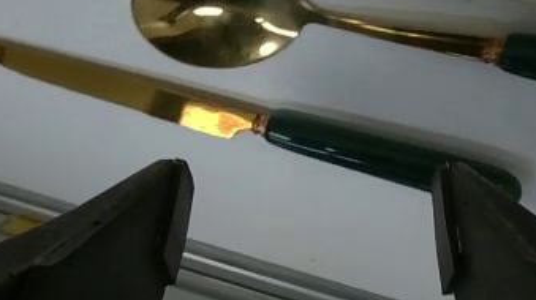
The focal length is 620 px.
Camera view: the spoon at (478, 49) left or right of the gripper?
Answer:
Right
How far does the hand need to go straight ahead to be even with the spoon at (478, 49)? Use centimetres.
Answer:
3.5 cm
